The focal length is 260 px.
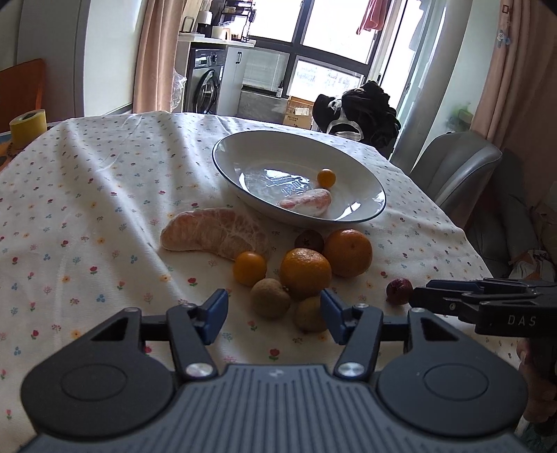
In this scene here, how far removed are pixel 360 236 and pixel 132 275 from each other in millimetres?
185

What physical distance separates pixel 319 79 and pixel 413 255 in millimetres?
2762

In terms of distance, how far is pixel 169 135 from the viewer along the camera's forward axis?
14.17 inches

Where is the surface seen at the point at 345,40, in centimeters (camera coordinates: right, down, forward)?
(71.5, -197.2, 205.8)

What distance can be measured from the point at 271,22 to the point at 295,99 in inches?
38.27

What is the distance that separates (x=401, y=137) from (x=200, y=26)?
1766 millimetres

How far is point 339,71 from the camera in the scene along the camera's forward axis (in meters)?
2.323

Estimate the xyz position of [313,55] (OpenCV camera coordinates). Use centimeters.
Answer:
(39.3, -184.9, 224.1)

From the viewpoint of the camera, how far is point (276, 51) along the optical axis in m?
2.276

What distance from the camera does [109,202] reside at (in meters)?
0.207

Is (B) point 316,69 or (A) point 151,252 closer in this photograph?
(A) point 151,252

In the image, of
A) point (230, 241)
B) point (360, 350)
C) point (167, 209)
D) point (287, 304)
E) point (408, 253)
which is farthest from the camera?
point (408, 253)

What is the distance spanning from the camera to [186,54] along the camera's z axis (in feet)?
3.967

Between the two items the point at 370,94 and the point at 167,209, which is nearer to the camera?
the point at 167,209

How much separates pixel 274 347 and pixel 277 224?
13.0cm

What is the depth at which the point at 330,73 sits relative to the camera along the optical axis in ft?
7.737

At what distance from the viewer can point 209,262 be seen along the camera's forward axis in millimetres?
202

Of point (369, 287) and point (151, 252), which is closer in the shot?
point (151, 252)

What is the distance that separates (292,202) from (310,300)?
10.9 centimetres

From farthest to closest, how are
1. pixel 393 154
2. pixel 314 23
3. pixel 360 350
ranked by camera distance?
pixel 314 23 > pixel 393 154 > pixel 360 350

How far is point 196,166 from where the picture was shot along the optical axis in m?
0.296

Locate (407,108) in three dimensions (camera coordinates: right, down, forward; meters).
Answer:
(0.797, -0.746, 1.291)

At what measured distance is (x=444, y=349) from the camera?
0.058 meters
